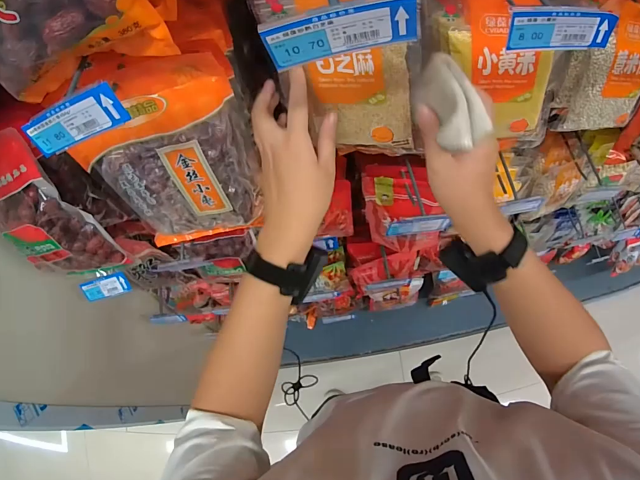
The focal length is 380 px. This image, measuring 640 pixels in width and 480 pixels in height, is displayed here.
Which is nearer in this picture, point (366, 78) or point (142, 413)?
point (366, 78)

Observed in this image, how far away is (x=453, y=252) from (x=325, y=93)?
22.3 cm

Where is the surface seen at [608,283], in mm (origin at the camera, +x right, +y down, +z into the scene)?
(1161, 173, 1195)

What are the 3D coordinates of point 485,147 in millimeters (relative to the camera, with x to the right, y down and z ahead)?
(150, -84, 315)

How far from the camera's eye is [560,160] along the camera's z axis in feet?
1.995

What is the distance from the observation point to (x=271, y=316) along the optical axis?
0.377 meters

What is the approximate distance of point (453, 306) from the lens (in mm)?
1377

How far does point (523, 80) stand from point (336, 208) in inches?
14.96

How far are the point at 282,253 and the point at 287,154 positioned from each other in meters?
0.096

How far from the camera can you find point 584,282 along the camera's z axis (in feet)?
4.028

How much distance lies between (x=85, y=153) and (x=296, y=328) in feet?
3.714

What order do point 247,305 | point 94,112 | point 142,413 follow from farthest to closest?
point 142,413 → point 247,305 → point 94,112

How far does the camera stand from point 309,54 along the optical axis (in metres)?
0.233

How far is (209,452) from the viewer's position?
295 mm

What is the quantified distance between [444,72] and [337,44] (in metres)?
0.124

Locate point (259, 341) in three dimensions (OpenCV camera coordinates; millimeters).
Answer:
(-62, 103, 373)

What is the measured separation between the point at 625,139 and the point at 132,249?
89.8cm

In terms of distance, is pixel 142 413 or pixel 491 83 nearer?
pixel 491 83

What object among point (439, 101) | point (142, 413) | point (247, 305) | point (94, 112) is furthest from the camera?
point (142, 413)

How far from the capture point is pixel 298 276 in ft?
1.298

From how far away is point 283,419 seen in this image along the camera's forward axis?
4.454 feet

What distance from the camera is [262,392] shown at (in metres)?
0.386
